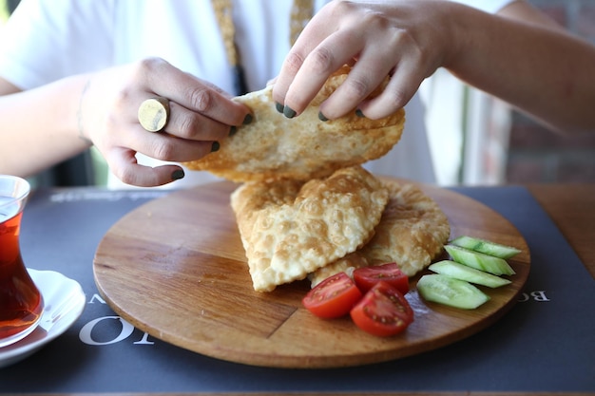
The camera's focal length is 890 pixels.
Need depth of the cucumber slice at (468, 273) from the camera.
about 58.3 cm
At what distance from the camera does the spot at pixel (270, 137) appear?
about 64.9 cm
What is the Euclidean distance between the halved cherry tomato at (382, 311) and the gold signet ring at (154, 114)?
about 20.6 cm
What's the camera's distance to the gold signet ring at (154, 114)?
about 60.3 cm
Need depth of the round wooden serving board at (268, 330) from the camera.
about 54.3 cm
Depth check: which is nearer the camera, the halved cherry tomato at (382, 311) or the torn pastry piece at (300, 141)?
the halved cherry tomato
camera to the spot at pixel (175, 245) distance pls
about 67.3 cm
